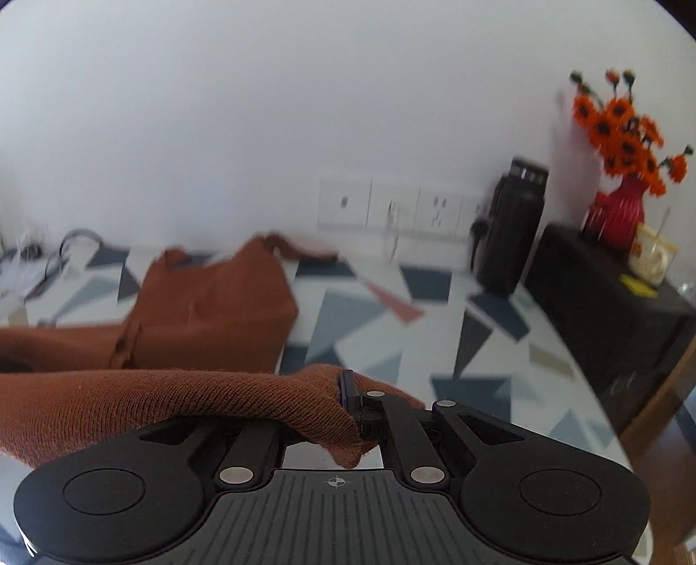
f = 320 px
<question>Camera-to-spot at (567, 94) range, in metres? Roughly is fine. Tell me briefly.</question>
<answer>I'd say 0.39 meters.</answer>
<question>How far back from the lens is the black bottle at (509, 226), in metres? Roughly is fine. Tell me briefly.</question>
<answer>Around 0.46 meters.</answer>
<question>Is the spot at (469, 299) or the dark cabinet at (609, 304) the nearer one? Tell me briefly.</question>
<answer>Looks like the dark cabinet at (609, 304).</answer>
<question>Which one is farther, camera-wise: the spot at (125, 267) or the spot at (308, 427)? Tell me briefly.</question>
<answer>I'd go with the spot at (125, 267).</answer>
<question>From the dark cabinet at (609, 304), how far is the black bottle at (509, 226), in metres? Roughly is fine. Tell me briefly.</question>
<answer>roughly 0.21 meters</answer>
<question>How much distance lies between the spot at (308, 427) and the spot at (469, 299), point to point, in metres? Roughly is fine. Tell me briefly.</question>
<answer>Roughly 0.50 meters in a straight line.</answer>
<question>Compute the depth of the spot at (300, 117) in camera coordinates. Use metres. Roughly is fine. Tell me briefly.</question>
<answer>About 0.45 meters.</answer>
